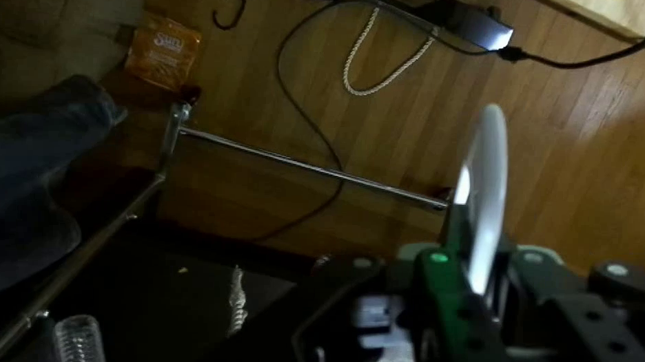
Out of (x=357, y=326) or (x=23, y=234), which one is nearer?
(x=357, y=326)

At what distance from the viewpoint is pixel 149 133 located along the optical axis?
1.268 meters

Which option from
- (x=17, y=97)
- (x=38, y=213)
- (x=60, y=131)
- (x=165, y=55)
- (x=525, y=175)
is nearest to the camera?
(x=60, y=131)

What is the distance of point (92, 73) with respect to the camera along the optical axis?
1096 millimetres

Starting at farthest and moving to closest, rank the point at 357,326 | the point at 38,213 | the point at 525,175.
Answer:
the point at 525,175, the point at 38,213, the point at 357,326

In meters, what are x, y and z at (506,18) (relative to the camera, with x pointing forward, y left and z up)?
(1.272, -0.475, 0.422)

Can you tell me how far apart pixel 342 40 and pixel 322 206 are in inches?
16.98

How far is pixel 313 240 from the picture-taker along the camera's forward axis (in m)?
1.373

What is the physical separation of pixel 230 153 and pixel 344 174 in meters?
0.290

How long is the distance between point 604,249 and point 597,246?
0.027 meters

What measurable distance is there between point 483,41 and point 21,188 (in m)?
0.952

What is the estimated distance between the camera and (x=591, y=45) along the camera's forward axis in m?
1.306

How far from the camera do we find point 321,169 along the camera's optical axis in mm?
1278

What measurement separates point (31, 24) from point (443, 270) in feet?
2.742

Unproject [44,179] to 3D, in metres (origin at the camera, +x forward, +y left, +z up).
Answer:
(0.609, 0.313, 0.001)

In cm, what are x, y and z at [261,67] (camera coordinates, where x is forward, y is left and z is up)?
(125.7, 14.6, 27.8)

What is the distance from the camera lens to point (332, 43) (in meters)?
1.254

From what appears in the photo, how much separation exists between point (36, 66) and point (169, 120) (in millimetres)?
347

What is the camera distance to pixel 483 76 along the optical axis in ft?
4.276

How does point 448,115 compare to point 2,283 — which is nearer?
point 2,283

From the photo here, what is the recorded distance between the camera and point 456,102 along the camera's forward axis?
131.3 cm

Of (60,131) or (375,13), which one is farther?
(375,13)

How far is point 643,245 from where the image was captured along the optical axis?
1.466m
